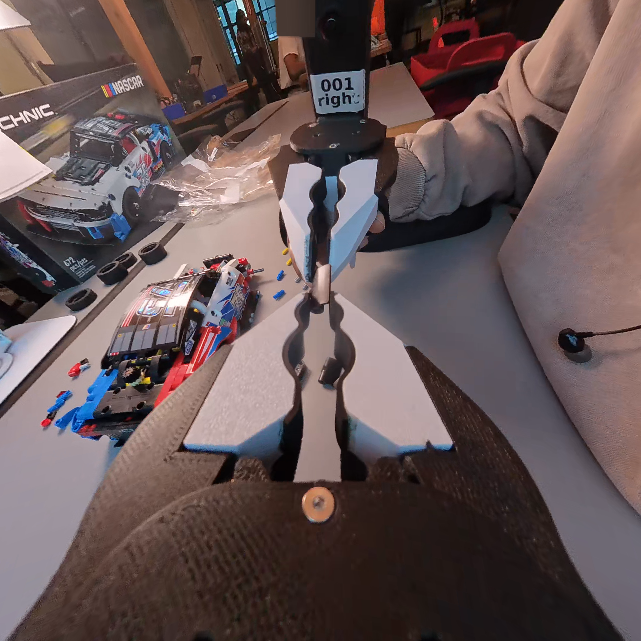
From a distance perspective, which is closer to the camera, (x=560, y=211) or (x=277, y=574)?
(x=277, y=574)

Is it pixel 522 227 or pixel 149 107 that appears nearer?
pixel 522 227

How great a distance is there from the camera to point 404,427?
0.07 meters

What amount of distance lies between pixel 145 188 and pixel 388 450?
732 mm

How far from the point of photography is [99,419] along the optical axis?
0.22m

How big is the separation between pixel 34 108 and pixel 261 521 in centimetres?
70.1

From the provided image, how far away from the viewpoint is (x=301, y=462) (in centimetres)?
19.1

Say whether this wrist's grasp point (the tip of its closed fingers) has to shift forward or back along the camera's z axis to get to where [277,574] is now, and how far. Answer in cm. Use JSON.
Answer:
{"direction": "back", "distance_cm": 11.1}

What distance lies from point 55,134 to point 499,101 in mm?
671

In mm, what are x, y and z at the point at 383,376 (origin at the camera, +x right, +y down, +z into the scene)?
(19, 17, 83)

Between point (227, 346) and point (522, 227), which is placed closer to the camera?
point (227, 346)

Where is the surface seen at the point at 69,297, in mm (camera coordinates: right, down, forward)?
(-457, -42, 489)

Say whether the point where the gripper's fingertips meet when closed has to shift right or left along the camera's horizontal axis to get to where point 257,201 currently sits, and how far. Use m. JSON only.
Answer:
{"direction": "left", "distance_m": 0.136}

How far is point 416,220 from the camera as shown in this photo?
0.34 meters

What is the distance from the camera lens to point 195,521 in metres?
0.05

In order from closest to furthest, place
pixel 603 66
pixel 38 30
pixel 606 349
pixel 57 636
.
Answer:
pixel 57 636 → pixel 606 349 → pixel 603 66 → pixel 38 30

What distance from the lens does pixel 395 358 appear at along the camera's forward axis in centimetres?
9.1

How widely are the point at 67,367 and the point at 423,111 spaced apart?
81.2 centimetres

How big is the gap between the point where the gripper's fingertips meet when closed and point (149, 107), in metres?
0.71

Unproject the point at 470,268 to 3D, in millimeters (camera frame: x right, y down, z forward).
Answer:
(157, -54, 281)

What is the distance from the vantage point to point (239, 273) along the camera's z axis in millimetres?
321

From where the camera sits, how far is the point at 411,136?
11.82 inches

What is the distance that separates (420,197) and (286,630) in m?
0.35

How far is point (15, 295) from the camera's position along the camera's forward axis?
6.116ft

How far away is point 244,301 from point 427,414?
10.89 inches

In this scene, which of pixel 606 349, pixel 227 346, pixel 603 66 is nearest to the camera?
pixel 227 346

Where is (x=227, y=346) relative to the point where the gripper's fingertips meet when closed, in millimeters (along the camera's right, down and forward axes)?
(-33, 23, -58)
